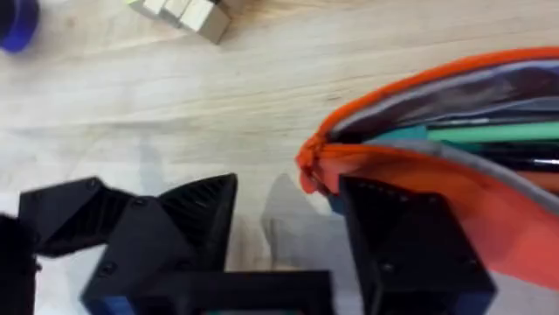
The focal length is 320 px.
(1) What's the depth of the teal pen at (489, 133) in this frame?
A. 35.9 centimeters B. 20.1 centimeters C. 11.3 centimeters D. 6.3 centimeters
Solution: B.
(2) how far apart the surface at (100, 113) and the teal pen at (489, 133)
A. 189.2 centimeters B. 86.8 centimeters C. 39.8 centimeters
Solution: C.
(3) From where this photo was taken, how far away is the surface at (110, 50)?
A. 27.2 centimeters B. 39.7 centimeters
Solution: B.
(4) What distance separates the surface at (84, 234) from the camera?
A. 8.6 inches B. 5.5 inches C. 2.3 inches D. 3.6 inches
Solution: A.
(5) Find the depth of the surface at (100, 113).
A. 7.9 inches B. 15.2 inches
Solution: B.
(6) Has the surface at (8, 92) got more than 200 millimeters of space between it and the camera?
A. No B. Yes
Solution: B.
